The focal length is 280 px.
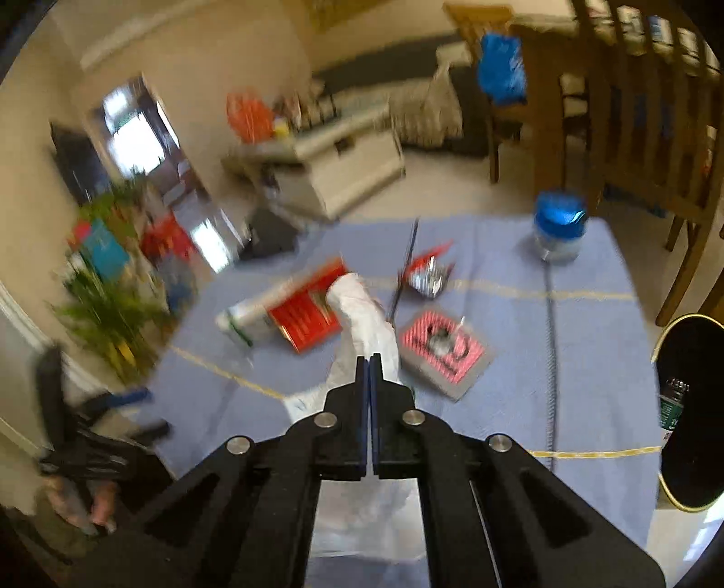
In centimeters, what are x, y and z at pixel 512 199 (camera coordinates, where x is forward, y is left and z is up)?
(105.2, -66.1, 41.3)

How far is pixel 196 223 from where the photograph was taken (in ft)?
8.298

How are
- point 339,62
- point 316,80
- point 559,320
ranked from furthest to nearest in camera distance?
1. point 316,80
2. point 339,62
3. point 559,320

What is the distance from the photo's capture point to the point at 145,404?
0.317m

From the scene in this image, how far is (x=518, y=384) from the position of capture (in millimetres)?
193

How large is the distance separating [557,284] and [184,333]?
52.7 cm

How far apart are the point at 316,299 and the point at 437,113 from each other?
1521 mm

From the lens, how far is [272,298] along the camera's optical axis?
0.294m

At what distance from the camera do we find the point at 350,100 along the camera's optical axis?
1881 mm

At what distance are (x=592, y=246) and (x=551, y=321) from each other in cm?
13.2

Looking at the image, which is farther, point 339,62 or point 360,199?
point 339,62

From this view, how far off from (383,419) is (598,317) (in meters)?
0.246

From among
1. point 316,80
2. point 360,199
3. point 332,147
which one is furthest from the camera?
point 316,80

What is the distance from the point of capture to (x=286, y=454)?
0.065m

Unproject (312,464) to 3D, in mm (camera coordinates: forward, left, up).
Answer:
(63, 13, -45)

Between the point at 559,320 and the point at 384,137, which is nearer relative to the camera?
the point at 559,320

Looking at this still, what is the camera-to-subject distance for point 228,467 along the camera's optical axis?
2.26 inches

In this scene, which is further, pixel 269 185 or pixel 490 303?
pixel 269 185

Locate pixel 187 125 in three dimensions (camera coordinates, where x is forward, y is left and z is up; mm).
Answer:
(2281, 1992, 1899)

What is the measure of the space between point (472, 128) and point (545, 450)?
1.577 meters

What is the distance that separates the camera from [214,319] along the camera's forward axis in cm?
39.3

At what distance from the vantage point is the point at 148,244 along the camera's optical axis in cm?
146.3

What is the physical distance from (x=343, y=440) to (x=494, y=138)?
4.329 ft
